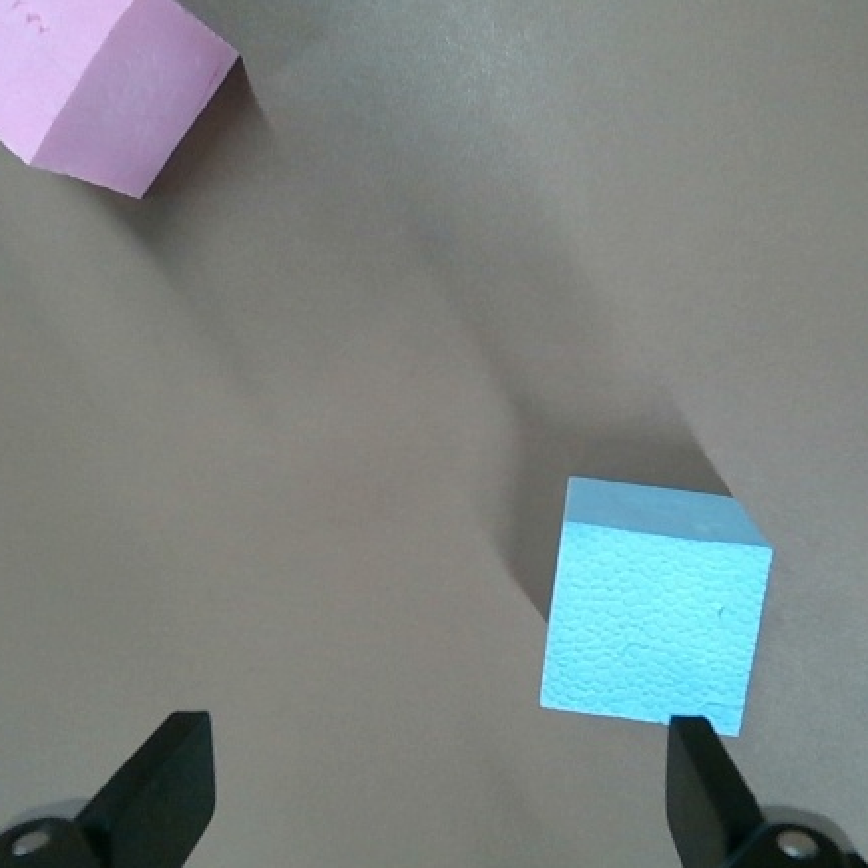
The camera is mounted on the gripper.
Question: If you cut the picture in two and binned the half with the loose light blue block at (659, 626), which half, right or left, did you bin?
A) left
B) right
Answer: B) right

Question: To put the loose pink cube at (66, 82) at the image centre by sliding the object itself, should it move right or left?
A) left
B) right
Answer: B) right

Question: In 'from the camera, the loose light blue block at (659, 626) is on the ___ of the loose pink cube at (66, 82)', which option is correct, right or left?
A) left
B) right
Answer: B) right

